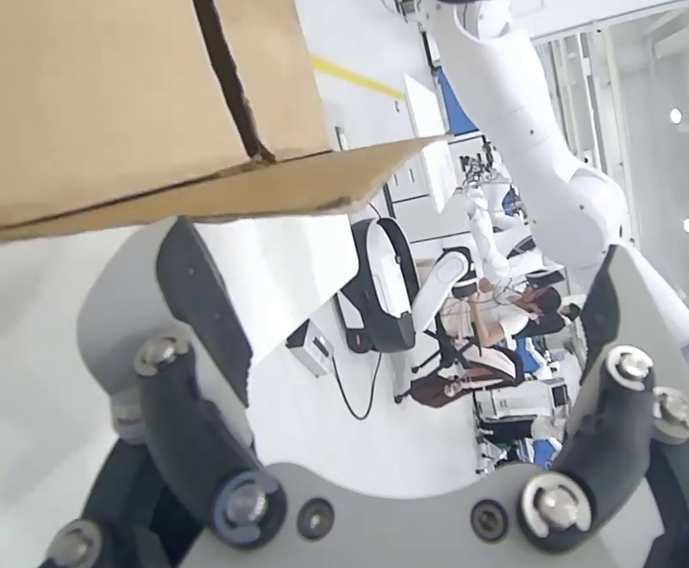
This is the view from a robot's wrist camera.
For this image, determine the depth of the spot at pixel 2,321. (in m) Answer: Roughly 0.277 m.
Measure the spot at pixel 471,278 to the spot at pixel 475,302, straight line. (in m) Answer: That's roughly 0.274 m.
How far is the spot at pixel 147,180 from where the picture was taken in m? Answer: Somewhere near 0.192 m.
